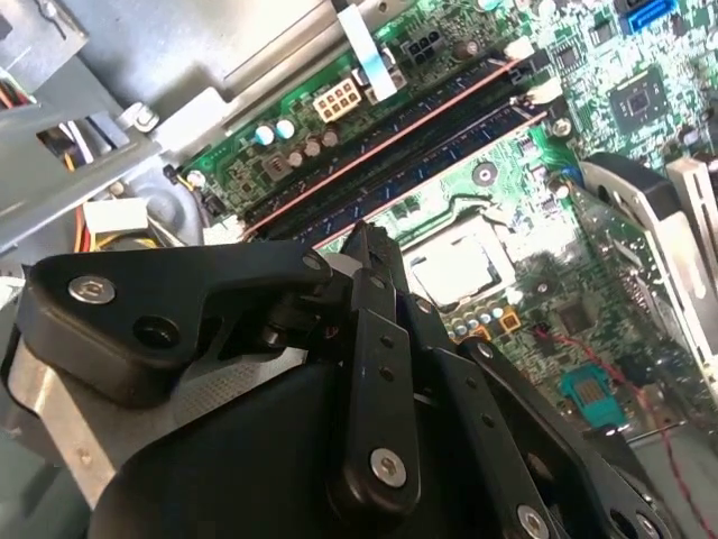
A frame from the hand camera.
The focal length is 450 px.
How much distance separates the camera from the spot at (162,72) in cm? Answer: Around 20.7 centimeters
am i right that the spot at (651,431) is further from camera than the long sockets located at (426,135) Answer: Yes
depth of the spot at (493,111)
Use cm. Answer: Around 19.3 centimeters
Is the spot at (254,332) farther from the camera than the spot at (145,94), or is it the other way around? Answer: The spot at (145,94)
